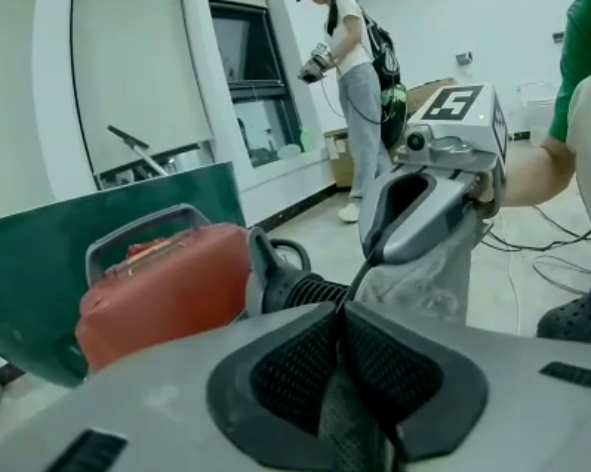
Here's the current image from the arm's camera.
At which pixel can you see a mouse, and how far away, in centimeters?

not in the image

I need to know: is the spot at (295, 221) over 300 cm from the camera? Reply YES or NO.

NO

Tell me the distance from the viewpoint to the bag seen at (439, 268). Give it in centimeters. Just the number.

13.4

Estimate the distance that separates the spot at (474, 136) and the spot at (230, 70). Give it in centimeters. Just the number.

197.5

